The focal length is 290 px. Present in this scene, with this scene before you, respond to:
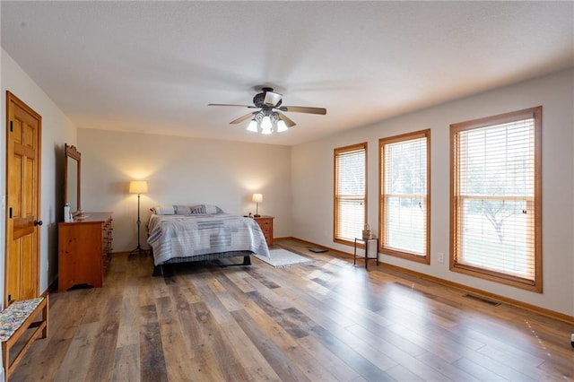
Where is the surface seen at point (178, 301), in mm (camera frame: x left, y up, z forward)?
(1196, -1216, 3207)

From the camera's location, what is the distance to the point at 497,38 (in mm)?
2172

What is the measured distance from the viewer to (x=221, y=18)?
194cm

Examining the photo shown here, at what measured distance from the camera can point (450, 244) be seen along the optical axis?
376 centimetres

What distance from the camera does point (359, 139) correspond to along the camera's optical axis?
5.27 metres

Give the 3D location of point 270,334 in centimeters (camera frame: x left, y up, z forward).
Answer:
(14, -122, 248)

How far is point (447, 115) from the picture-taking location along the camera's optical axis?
3.80 metres

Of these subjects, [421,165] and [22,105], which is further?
[421,165]

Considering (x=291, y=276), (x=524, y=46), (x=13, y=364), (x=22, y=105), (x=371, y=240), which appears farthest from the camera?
(x=371, y=240)

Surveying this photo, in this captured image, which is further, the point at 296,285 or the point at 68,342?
the point at 296,285

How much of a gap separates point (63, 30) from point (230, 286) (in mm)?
3022

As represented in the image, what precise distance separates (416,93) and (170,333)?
3555mm

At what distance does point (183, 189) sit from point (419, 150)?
14.9 ft

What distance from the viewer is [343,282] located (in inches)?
155

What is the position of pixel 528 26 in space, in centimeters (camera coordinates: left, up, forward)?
(-167, 114, 202)

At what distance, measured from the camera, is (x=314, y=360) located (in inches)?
82.2

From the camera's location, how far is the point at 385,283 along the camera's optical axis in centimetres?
386

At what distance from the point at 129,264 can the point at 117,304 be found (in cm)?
192

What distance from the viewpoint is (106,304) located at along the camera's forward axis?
3.12 m

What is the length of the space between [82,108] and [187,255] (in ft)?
8.19

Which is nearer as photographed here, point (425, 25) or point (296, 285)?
point (425, 25)

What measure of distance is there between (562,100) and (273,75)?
9.12 feet

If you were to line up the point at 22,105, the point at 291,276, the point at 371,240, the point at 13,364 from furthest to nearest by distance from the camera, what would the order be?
the point at 371,240, the point at 291,276, the point at 22,105, the point at 13,364
